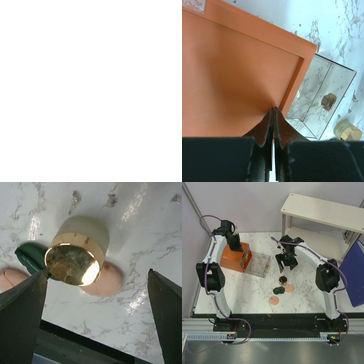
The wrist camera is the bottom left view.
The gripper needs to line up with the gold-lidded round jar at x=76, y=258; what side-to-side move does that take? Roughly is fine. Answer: Something like 2 cm to the left.
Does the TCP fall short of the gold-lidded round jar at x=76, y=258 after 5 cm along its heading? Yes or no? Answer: no
